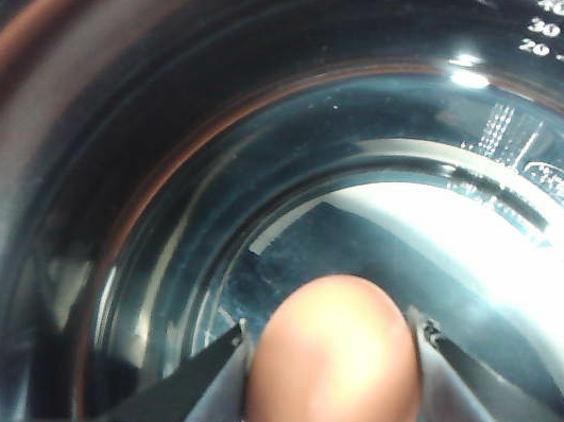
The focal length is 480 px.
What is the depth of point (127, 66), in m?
0.102
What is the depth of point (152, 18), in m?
0.097
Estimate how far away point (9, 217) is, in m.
0.099
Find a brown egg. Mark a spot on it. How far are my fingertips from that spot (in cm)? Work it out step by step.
Where the fingertips would meet: pixel (332, 333), depth ≈ 13.4 cm
Brown egg: pixel (332, 386), depth ≈ 10.0 cm
Forward = object depth − fingertip depth = 10.0 − 13.4 = -3.4 cm
Right of the fingertips ≈ 0.0 cm
Down from the fingertips ≈ 0.5 cm
Total distance = √(forward² + right² + down²) = √((-3.4)² + 0.0² + 0.5²) = 3.4 cm
